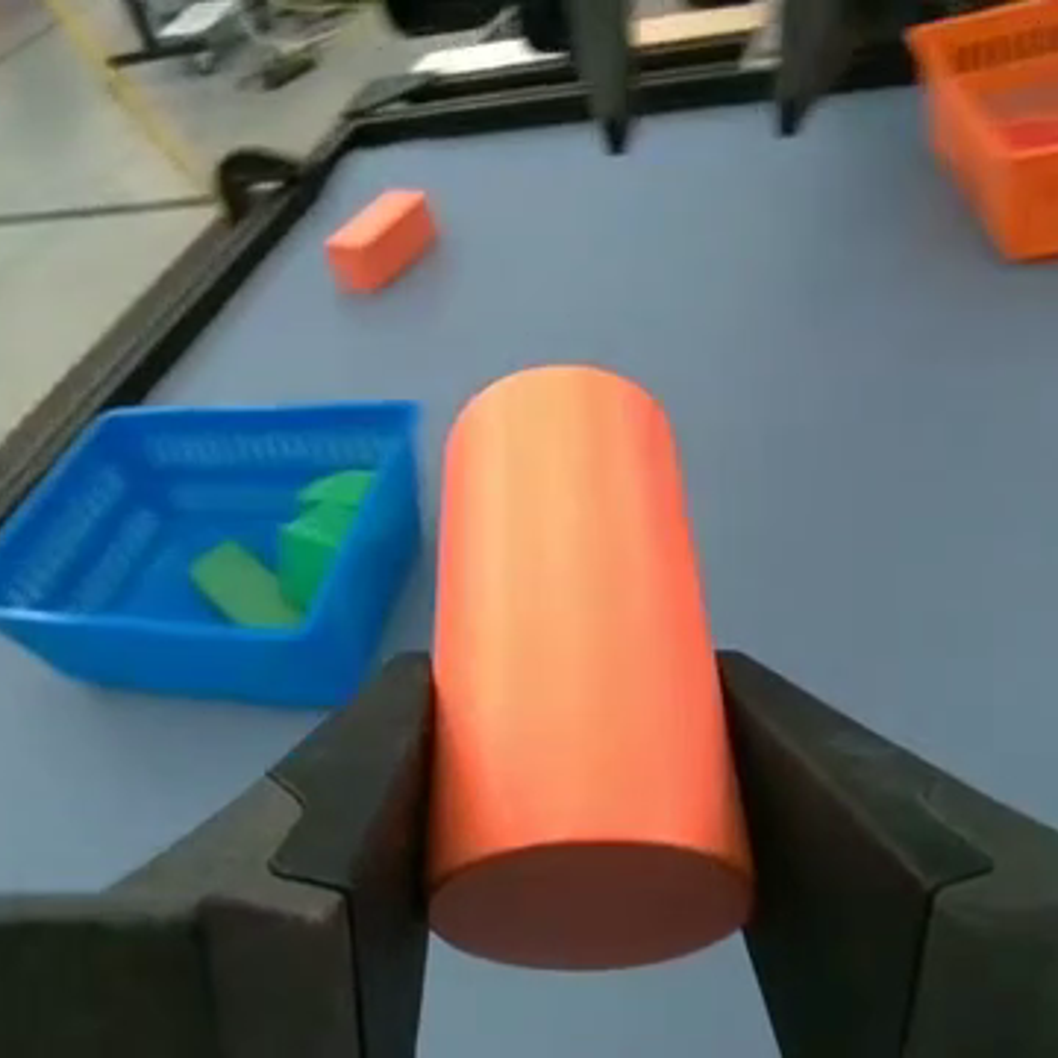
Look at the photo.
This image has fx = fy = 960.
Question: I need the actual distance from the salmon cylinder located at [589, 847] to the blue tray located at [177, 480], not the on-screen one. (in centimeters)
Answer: Best guess: 37 centimeters.

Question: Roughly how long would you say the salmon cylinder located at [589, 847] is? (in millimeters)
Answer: Somewhere around 69 millimeters.

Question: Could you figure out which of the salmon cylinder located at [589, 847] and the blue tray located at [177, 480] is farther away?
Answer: The blue tray is the farther one.

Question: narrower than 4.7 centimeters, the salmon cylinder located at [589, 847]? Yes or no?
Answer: yes

